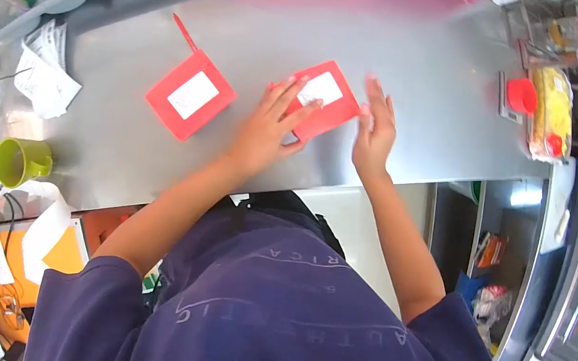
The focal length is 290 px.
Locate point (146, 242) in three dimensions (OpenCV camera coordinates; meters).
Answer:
(-0.170, 0.071, 0.313)

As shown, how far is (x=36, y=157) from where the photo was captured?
1.233ft

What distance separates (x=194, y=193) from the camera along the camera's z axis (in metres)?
0.368

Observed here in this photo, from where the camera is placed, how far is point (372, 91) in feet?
1.298

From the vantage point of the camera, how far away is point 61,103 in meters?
0.406

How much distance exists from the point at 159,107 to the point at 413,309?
1.537 ft

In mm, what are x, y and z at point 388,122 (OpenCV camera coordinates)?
(146, -88, 405)

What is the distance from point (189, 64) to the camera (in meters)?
0.361

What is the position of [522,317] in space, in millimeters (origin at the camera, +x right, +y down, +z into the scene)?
(1004, 528, 817)

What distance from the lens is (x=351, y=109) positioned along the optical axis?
1.354ft

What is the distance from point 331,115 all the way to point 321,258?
206 millimetres

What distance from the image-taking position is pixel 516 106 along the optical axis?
0.579m

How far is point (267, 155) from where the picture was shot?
393mm

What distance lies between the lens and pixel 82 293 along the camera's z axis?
204 mm
